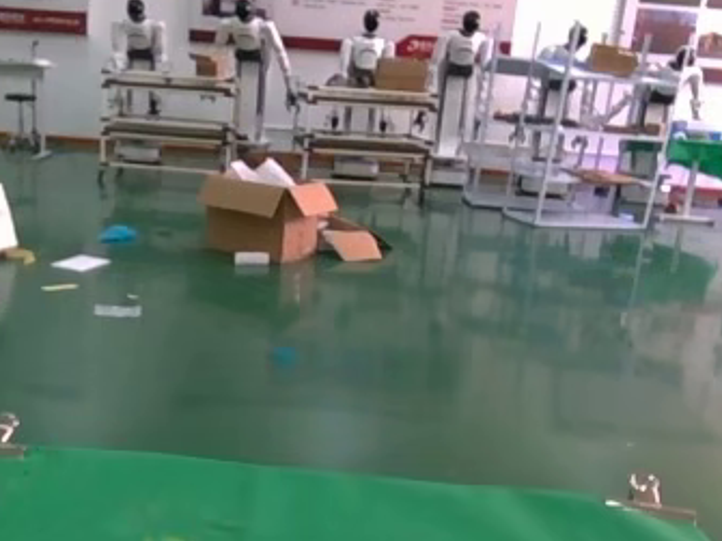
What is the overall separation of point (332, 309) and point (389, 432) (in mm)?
1201

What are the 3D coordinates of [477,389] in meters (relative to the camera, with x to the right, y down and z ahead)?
(0.411, 0.428, 3.075)

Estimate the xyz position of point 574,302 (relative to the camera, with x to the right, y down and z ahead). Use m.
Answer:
(0.993, 0.158, 4.102)

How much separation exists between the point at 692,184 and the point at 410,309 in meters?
2.922

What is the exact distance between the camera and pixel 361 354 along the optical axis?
10.834ft

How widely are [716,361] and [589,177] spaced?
2.753 metres

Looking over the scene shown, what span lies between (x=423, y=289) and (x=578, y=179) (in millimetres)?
2307

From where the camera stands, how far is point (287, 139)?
6230 mm

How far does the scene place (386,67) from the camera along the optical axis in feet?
20.151

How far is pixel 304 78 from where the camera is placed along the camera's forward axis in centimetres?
630.4

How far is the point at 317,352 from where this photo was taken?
10.786 ft

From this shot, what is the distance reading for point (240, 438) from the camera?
2529mm

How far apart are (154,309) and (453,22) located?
3.681 m

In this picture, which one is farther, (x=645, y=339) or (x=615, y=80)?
(x=615, y=80)

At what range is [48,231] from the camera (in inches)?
177.82

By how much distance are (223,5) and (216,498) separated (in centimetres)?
593.6

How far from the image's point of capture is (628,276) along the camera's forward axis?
456.7cm

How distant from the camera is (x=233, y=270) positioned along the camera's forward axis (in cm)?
422.7

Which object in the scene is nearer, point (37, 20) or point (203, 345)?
point (203, 345)

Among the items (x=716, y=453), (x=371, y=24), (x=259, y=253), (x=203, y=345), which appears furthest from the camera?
(x=371, y=24)

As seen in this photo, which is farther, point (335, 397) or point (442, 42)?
point (442, 42)

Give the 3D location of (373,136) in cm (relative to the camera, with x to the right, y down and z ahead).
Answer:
(8.0, -96.8, 627.5)

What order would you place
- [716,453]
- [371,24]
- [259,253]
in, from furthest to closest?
[371,24]
[259,253]
[716,453]
